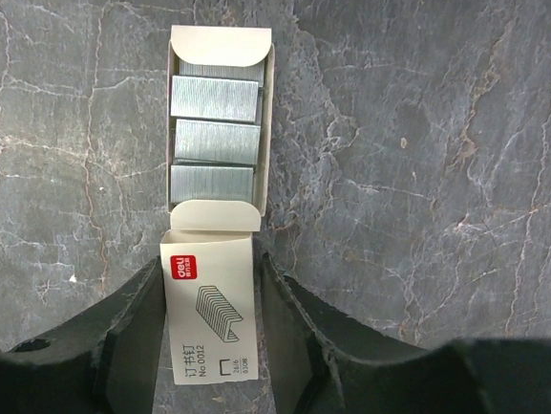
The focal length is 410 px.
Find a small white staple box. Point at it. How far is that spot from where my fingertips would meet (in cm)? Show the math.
Where the fingertips would meet: at (212, 265), depth ≈ 15.0 cm
Small white staple box: at (205, 246), depth ≈ 13.3 cm
Forward = object depth − fingertip depth = 13.3 − 15.0 = -1.7 cm
Right of the fingertips ≈ -0.2 cm
Down from the fingertips ≈ -0.8 cm
Total distance = √(forward² + right² + down²) = √((-1.7)² + (-0.2)² + (-0.8)²) = 1.9 cm
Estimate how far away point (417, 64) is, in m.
0.136
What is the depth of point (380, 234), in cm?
15.0
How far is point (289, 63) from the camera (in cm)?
13.5
